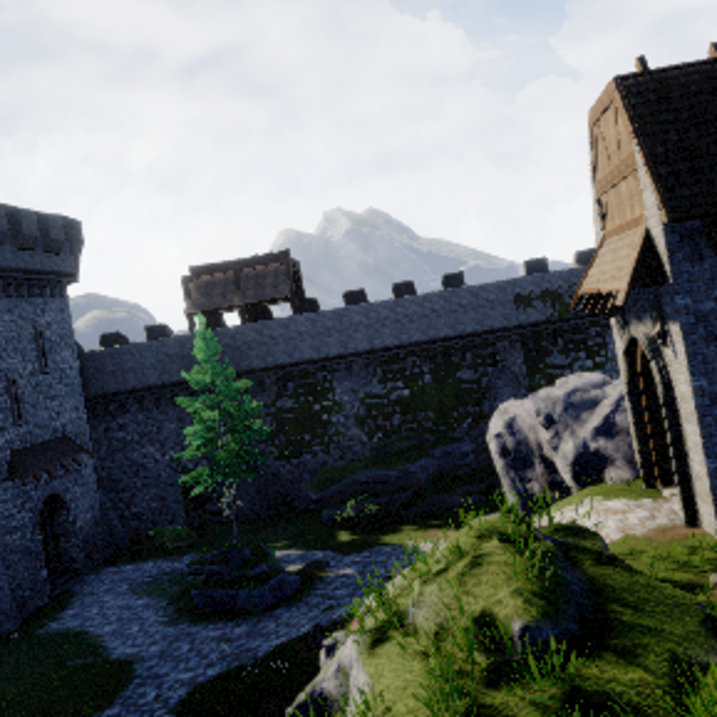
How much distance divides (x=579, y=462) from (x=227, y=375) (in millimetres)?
19675

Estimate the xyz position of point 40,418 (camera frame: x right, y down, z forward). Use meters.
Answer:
(-14.40, 2.55, 37.08)

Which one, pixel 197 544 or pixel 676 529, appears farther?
pixel 197 544

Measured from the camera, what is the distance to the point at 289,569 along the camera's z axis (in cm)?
3217

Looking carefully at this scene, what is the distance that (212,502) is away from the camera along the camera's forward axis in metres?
45.6

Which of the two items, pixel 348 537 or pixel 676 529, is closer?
pixel 676 529

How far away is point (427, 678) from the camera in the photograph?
30.5 ft

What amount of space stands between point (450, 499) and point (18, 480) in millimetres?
18888

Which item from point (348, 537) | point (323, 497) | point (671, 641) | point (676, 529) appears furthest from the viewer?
point (323, 497)

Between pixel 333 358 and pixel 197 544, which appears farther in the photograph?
pixel 333 358

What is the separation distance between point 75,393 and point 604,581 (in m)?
34.1

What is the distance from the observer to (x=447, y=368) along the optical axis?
43.5m

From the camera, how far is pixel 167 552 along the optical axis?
127 feet

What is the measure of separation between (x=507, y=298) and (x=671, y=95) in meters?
27.4

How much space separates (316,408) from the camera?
44551 millimetres

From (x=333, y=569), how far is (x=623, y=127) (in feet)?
68.5

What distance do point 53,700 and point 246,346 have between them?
76.1 feet

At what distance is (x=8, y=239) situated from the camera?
35.4m

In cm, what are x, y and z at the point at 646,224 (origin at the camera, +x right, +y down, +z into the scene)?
(558, -262, 1500)

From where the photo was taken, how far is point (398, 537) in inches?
1357

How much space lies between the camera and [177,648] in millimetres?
25528

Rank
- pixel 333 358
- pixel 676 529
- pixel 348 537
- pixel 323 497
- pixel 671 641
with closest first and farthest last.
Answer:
1. pixel 671 641
2. pixel 676 529
3. pixel 348 537
4. pixel 323 497
5. pixel 333 358

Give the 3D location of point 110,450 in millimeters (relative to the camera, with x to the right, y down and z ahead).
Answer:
(-13960, 4998, 46125)
